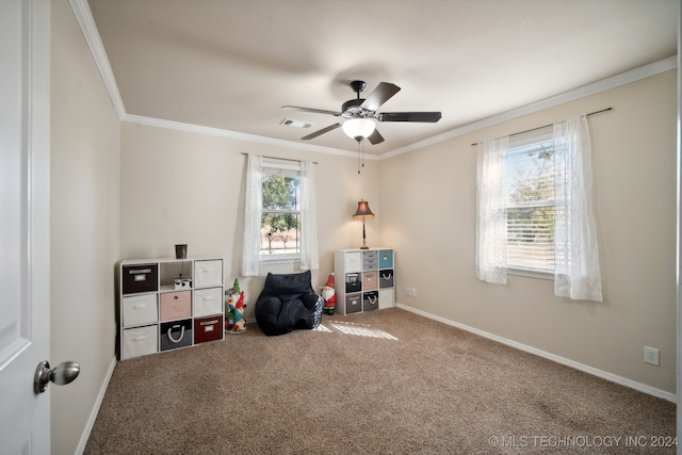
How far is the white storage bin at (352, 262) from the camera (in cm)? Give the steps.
Endpoints: (353, 251), (353, 272)
True span: about 32.0 cm
Apparent span = 272 - 251 = 21 px
Focal length: about 310 px
Distance = focal length * true span / apparent span = 310 * 32.0 / 21 = 472.4 cm
